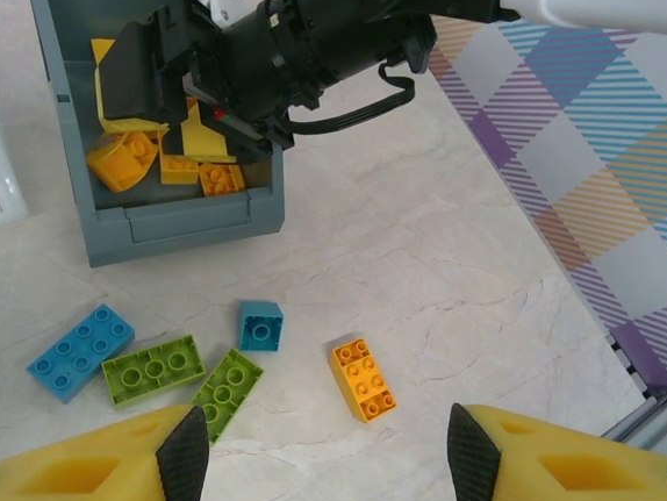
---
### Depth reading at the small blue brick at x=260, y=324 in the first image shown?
0.355 m

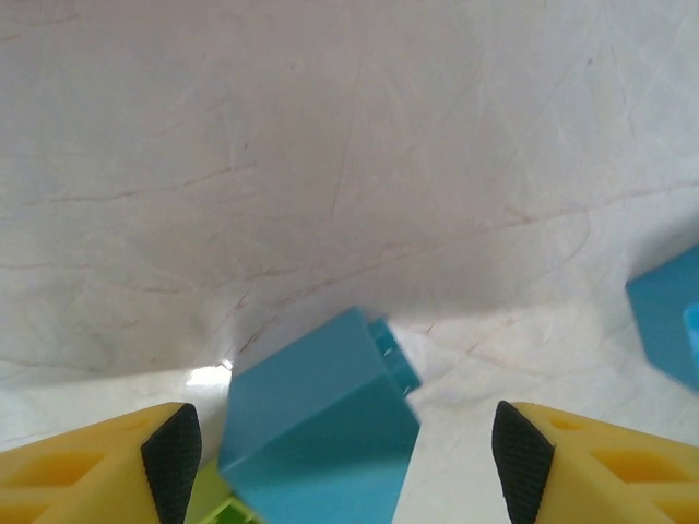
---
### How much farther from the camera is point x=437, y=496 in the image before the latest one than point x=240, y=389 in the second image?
0.261 m

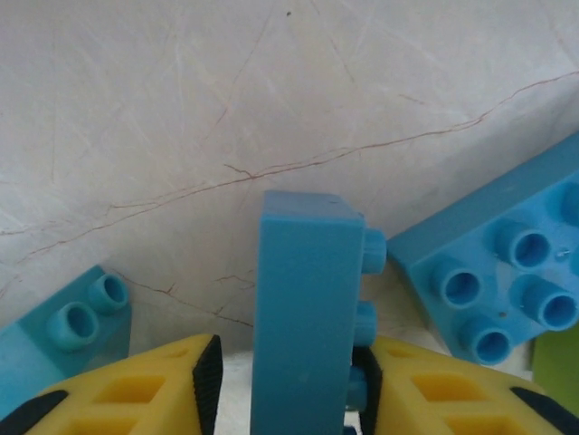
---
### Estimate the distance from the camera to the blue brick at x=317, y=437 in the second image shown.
0.083 m

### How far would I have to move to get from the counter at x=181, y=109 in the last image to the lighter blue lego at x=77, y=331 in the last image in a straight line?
0.056 m

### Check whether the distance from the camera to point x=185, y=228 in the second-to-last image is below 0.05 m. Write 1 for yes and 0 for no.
0

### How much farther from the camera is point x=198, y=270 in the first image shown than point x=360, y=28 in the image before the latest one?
0.293 m

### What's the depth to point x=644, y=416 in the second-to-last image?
0.138 m

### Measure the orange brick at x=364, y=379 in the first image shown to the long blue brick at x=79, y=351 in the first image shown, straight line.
0.212 m

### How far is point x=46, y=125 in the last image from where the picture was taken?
0.087 m

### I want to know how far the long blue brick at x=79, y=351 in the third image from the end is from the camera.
0.305 m

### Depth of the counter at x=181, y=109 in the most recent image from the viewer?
0.087 m

